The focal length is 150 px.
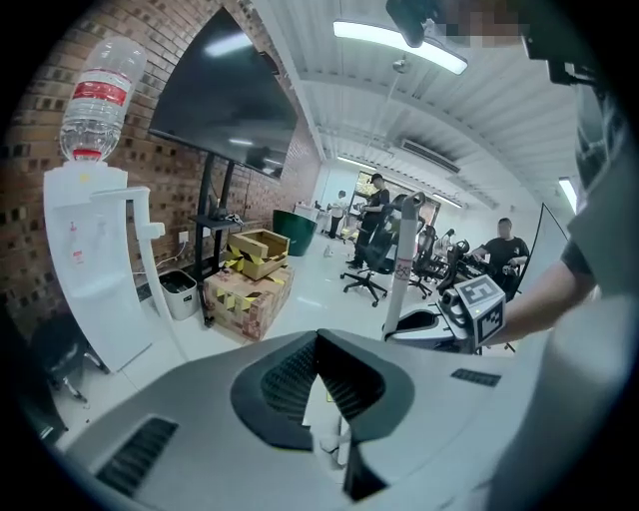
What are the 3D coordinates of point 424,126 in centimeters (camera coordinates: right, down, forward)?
(212.8, -257.2, 218.1)

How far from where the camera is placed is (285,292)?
1314mm

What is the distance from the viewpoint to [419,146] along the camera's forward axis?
2669mm

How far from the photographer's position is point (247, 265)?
105.1 cm

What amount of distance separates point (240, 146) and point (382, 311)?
2.250m

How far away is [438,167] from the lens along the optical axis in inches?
111.85

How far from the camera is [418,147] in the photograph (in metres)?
2.689

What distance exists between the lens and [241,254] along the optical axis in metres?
1.045

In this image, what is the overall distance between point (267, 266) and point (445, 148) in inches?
174.13

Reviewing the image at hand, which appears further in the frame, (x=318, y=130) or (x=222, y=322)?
(x=318, y=130)

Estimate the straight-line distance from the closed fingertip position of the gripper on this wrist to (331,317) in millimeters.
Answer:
1472

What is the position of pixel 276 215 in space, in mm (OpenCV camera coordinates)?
(-743, -588, 2369)

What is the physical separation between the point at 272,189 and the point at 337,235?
377.2 centimetres

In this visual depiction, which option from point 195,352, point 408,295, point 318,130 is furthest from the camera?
point 318,130

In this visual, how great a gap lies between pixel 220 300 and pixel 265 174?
121.0 centimetres

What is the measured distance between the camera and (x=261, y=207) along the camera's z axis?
237.1cm

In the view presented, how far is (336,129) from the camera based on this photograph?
3.427 metres

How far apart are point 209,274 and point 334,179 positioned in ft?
18.604

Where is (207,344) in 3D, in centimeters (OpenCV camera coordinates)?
(-75.3, 62.2, 75.3)

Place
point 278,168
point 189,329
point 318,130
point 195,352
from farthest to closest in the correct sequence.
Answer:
point 318,130, point 278,168, point 189,329, point 195,352

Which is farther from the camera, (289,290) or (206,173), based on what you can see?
(289,290)

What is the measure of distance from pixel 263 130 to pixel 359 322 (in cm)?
204.1

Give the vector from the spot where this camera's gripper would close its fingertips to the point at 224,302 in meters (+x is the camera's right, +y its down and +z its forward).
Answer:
(-0.648, 0.291, 0.749)

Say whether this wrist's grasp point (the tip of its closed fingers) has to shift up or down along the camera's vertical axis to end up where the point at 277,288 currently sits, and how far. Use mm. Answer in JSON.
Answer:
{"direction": "down", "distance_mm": 224}

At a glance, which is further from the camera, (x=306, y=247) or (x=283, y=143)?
(x=306, y=247)

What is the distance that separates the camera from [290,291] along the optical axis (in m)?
1.558

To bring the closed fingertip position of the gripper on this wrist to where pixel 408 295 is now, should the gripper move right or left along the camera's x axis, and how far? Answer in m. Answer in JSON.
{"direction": "right", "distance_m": 1.571}
